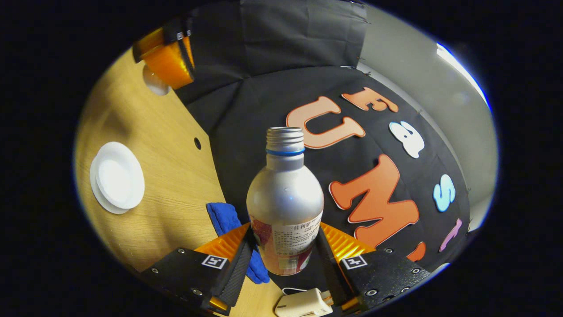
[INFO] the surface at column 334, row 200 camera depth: 473 mm.
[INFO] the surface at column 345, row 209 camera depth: 448 mm.
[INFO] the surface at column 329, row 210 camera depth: 463 mm.
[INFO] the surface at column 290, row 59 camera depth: 847 mm.
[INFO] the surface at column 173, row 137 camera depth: 383 mm.
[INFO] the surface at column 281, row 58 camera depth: 808 mm.
